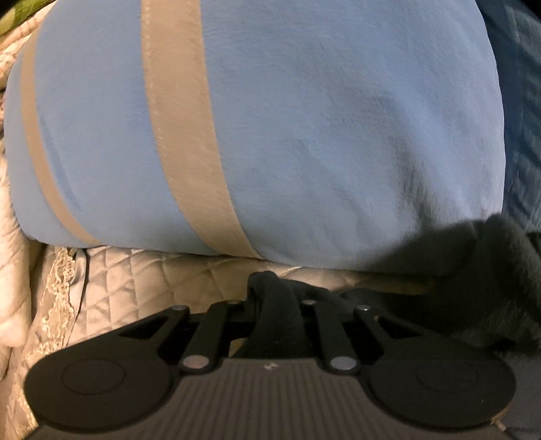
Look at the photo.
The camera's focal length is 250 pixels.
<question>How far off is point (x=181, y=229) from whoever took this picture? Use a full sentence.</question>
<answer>The estimated depth of point (x=181, y=229) from the camera is 18.9cm.</answer>
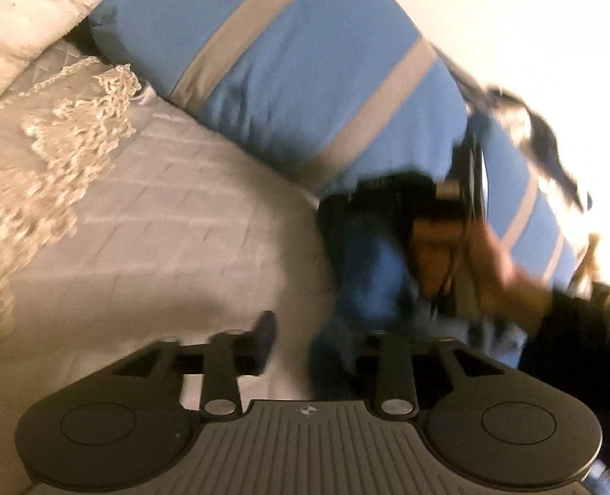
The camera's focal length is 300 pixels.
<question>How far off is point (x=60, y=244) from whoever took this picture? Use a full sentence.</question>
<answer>The estimated depth of point (x=60, y=244) from the camera is 12.9cm.</answer>
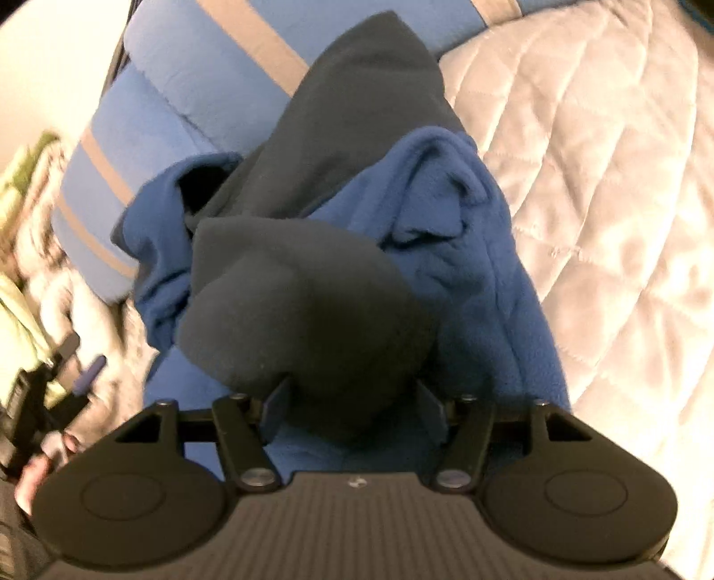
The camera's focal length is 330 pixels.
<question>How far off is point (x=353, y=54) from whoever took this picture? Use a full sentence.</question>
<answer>The estimated depth of point (x=353, y=54) from the camera is 14.7cm.</answer>
